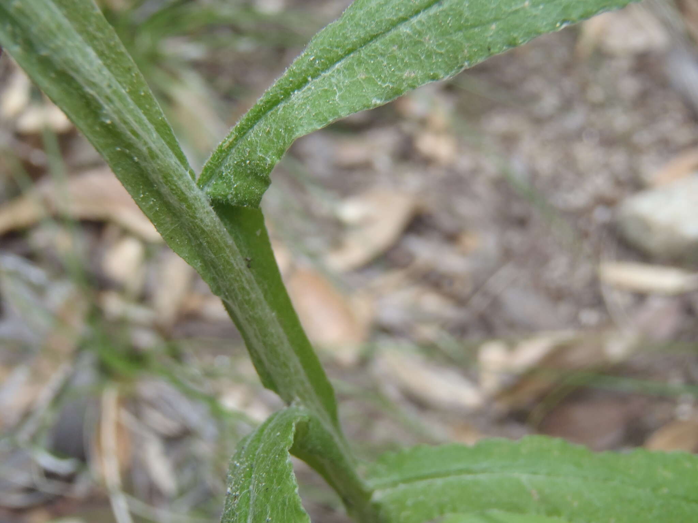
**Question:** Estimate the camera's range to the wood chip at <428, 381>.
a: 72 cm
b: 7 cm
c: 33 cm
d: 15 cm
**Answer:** c: 33 cm

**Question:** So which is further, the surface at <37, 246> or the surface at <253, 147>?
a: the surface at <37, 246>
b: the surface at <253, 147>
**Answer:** a: the surface at <37, 246>

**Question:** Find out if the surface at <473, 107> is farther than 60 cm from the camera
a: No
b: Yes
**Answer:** a: No

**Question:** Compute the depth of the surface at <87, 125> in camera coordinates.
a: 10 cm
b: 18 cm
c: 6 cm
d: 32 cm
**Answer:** b: 18 cm

